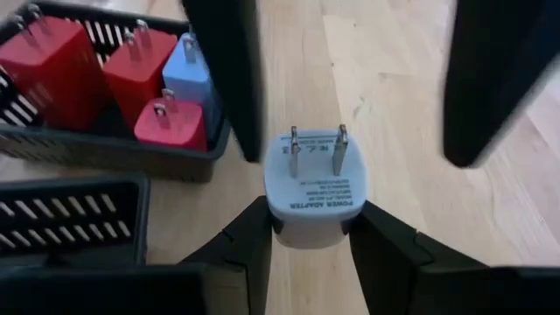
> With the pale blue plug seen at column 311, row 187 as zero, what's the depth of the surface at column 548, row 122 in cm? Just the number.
18.0
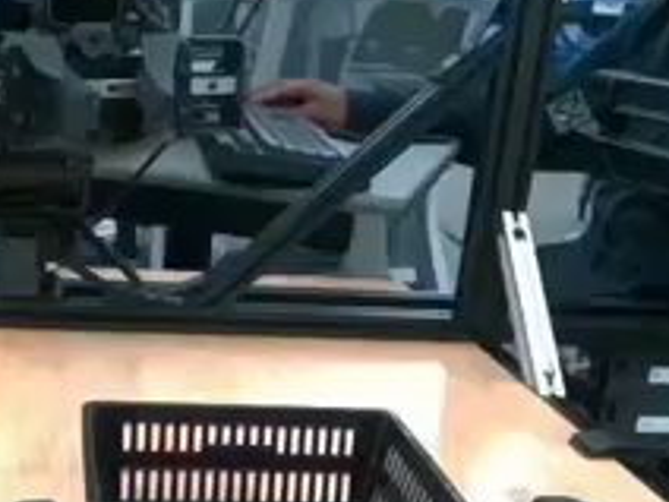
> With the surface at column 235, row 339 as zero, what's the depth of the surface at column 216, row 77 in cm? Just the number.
-13.9
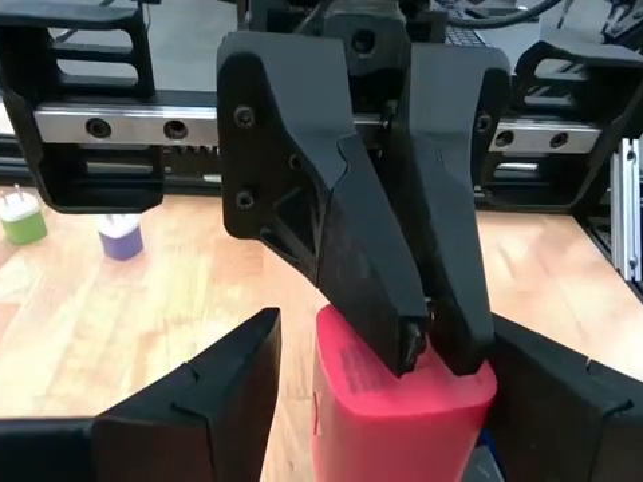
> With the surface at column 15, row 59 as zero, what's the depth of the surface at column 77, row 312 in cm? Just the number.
23.4
